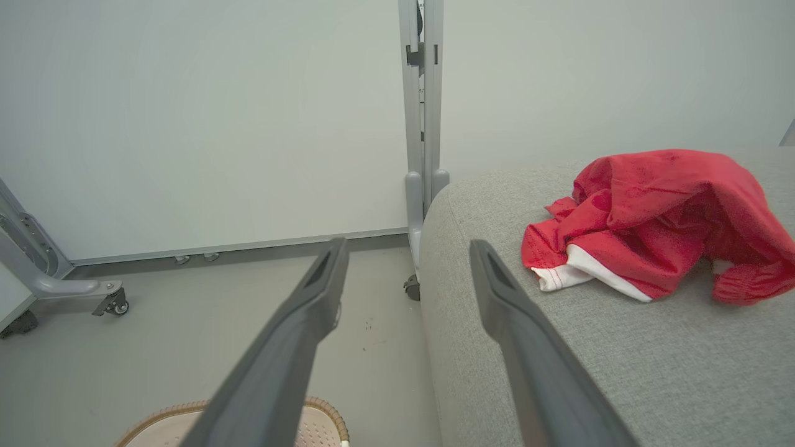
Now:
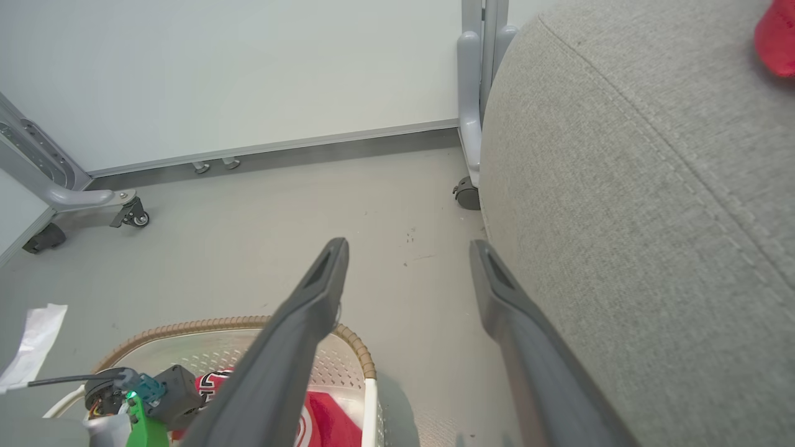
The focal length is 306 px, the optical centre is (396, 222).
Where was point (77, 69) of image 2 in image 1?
[91, 178]
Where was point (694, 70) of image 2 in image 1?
[500, 253]
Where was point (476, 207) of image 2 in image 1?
[419, 297]
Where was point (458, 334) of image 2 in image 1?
[406, 408]
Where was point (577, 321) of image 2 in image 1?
[454, 382]
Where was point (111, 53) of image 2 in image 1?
[127, 169]
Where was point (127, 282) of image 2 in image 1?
[103, 369]
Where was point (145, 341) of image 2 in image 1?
[153, 420]
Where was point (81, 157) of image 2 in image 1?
[67, 246]
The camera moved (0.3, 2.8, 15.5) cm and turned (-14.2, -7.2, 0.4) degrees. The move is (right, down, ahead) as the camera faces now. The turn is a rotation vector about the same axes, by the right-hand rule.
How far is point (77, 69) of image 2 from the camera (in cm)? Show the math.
Match in image 1: (91, 178)
Lens distortion: too large to triangulate
Depth by eye: about 55.6 cm
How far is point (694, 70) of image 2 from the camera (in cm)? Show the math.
Match in image 1: (500, 253)
Lens distortion: too large to triangulate
Depth by eye: about 13.7 cm
